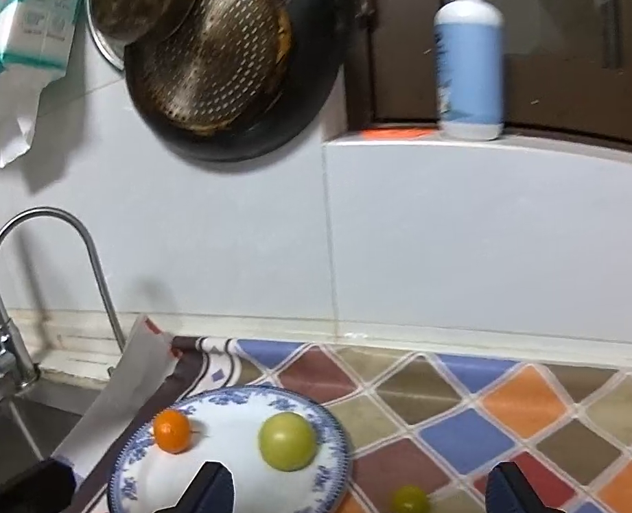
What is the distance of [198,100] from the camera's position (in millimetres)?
355

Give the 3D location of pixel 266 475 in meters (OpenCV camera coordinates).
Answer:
(-0.045, 0.179, 0.316)

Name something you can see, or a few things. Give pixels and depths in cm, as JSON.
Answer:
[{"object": "mat", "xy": [594, 428], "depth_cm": 31.2}, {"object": "plate", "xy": [127, 497], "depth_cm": 28.8}]

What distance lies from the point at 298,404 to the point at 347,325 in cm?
10.0

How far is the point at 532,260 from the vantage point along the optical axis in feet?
1.17

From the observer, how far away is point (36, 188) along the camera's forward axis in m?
0.51

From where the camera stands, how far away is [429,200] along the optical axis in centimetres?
36.9

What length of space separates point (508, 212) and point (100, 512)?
0.45 m

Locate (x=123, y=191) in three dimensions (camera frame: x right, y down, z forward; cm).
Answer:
(-22.6, -8.7, 46.4)

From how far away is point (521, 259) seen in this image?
0.36 meters

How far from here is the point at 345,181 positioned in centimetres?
38.7

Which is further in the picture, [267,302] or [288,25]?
[267,302]

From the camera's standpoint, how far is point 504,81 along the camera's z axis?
37.2 cm

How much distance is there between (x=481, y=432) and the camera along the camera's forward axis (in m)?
0.34

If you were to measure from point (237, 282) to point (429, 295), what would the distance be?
207mm

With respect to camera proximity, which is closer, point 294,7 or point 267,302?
point 294,7

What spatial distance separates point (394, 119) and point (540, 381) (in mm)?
299

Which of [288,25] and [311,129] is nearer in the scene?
[288,25]
